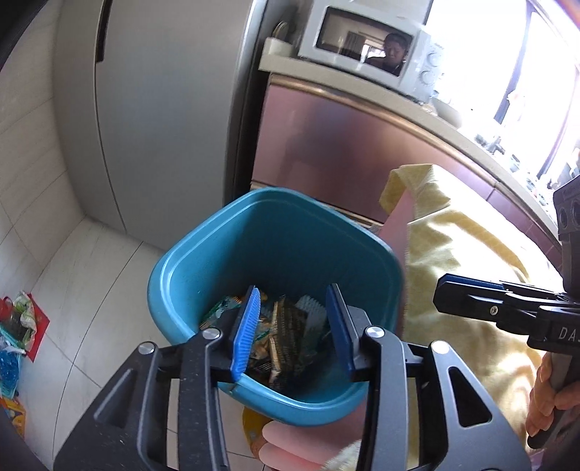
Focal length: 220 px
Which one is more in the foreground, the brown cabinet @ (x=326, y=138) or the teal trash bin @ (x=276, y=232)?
The teal trash bin

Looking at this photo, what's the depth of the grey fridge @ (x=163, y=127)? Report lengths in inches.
18.3 in

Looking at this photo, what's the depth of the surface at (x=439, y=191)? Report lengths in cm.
25.5 cm

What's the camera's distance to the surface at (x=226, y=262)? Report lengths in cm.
25.1 cm

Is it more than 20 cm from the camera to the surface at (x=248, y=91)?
Yes

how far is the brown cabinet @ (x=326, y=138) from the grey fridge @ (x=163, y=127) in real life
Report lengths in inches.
16.8 in

